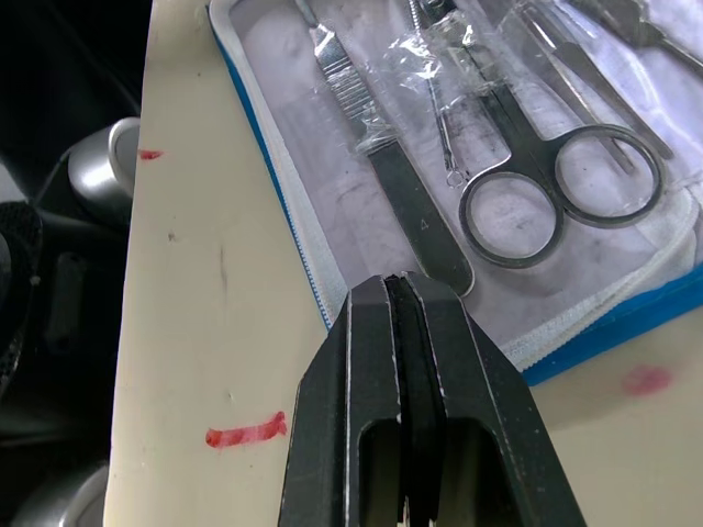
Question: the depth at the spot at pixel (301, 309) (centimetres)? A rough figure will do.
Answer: 11 centimetres

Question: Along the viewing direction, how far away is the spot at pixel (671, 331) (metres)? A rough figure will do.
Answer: 0.09 metres

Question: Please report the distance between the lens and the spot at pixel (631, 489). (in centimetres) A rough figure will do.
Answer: 8 centimetres

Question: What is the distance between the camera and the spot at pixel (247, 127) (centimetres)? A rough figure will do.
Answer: 14 centimetres

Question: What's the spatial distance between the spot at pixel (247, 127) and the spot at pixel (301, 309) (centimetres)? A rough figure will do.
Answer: 6 centimetres

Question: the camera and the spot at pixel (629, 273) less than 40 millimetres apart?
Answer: no

